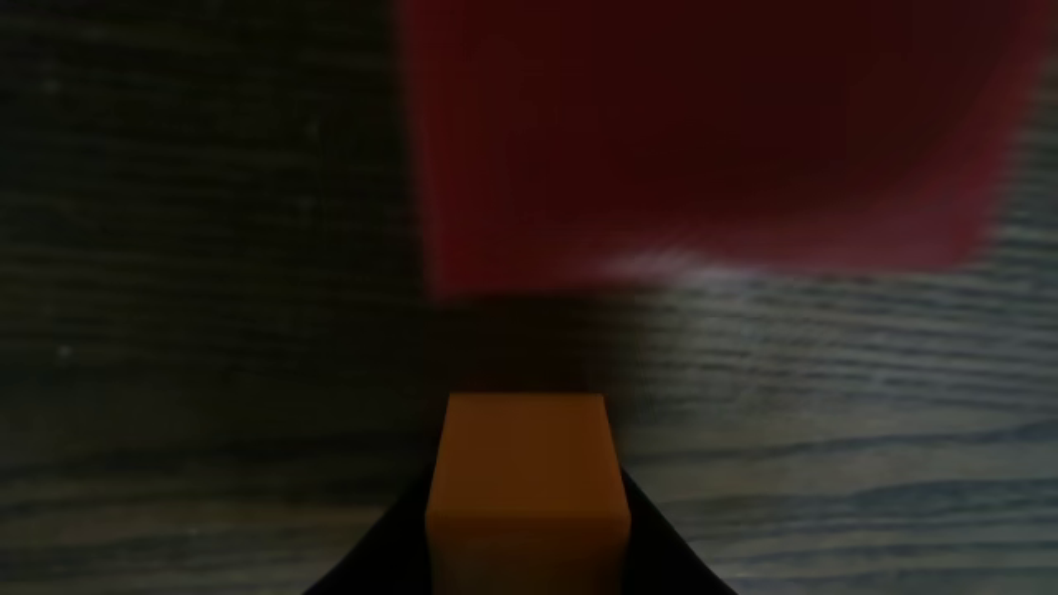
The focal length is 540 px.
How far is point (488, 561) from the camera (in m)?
0.07
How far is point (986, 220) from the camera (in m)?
0.08
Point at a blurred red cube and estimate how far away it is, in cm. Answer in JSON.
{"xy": [711, 139], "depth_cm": 7.3}
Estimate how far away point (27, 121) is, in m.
0.07
